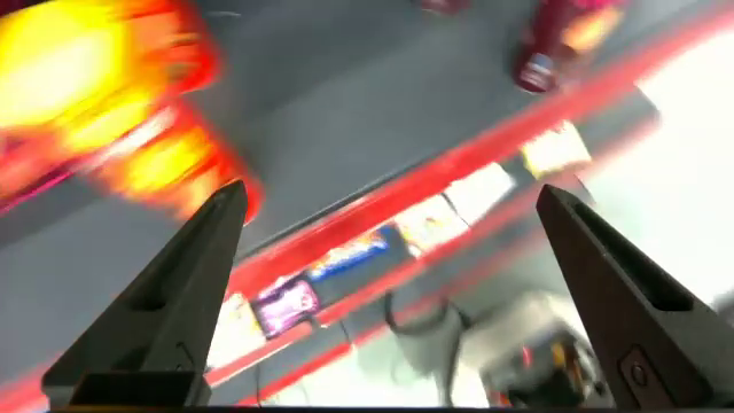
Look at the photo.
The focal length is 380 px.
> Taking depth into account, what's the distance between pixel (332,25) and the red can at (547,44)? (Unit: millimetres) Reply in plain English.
Taking depth into account, pixel (332,25) and the red can at (547,44) are 251 millimetres apart.
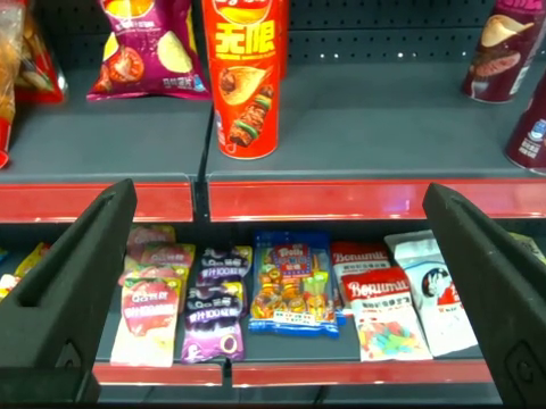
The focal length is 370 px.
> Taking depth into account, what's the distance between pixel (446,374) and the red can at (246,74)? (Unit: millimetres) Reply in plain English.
Taking depth into account, pixel (446,374) and the red can at (246,74) are 641 millimetres apart.
